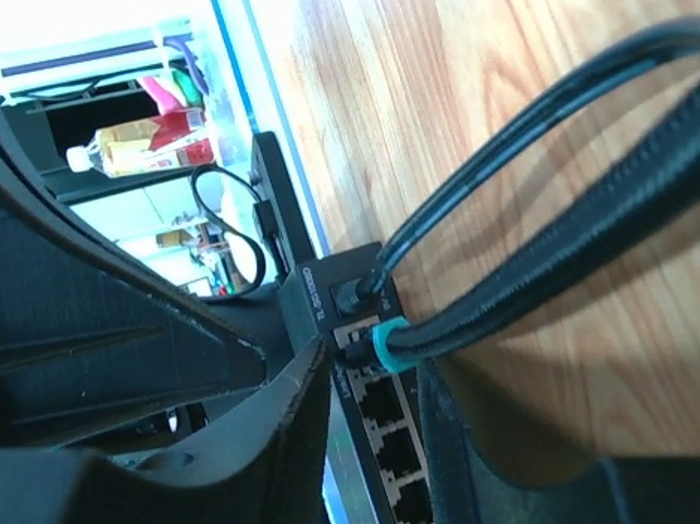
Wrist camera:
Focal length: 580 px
Operator: distance from camera to pixel (347,317)?
Robot: 6.0 inches.
Operator: distance from camera to pixel (655,435)?
Robot: 2.7 inches.
Operator: distance from camera to pixel (479,233)?
Robot: 3.9 inches.
Operator: distance from camera to pixel (602,106)?
Robot: 2.4 inches.
Operator: distance from camera to pixel (600,481)?
Robot: 1.3 inches.
Operator: distance from camera to pixel (587,436)?
Robot: 3.3 inches.
Operator: Can you measure pixel (600,481) to pixel (96,442)?
Robot: 9.3 inches.
Operator: what is distance of pixel (96,442) to the camera
Robot: 9.1 inches.
